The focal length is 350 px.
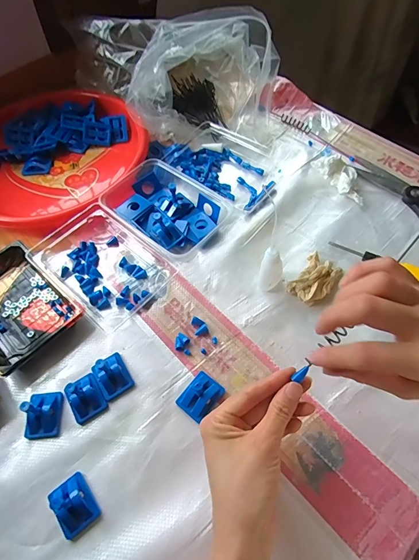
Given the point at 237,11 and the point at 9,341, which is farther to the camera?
the point at 237,11

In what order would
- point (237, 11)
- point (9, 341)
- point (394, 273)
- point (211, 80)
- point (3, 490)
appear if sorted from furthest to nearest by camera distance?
point (211, 80)
point (237, 11)
point (9, 341)
point (3, 490)
point (394, 273)

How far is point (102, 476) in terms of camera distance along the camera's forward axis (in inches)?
13.42

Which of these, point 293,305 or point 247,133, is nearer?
point 293,305

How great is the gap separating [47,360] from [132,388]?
0.372 ft

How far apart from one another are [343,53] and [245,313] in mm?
1338

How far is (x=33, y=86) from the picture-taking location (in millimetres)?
670

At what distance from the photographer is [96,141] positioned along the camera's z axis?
596mm

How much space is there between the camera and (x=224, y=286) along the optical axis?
0.442 m

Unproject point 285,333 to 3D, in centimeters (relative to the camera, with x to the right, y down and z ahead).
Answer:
(8.8, 6.2, 40.7)

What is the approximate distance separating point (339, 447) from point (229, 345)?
0.147 m

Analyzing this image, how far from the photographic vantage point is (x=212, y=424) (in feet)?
0.963

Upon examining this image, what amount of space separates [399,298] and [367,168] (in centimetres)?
36.6

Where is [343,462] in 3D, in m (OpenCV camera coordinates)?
(0.126, 0.171, 0.331)

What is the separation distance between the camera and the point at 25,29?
61.5 cm

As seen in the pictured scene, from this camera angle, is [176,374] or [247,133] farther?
[247,133]

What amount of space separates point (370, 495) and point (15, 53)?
2.742 feet

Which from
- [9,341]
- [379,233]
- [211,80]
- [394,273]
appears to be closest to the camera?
[394,273]

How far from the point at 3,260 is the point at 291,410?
41.7cm

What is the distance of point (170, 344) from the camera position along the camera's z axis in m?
0.408

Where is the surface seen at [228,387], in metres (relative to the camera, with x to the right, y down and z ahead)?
(0.021, 0.114, 0.377)

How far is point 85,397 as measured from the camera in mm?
370

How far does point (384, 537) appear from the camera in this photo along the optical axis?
301mm
